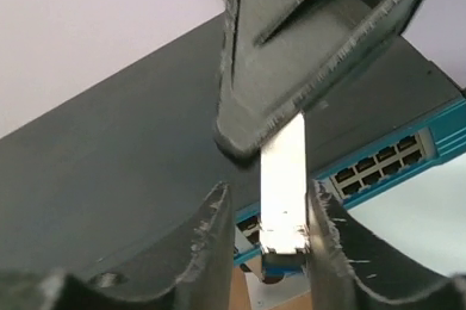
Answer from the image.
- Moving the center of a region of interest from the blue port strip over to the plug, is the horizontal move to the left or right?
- left
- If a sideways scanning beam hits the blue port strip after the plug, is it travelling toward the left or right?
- right
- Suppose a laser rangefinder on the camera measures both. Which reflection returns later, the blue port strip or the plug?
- the blue port strip
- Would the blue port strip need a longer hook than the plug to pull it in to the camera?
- yes
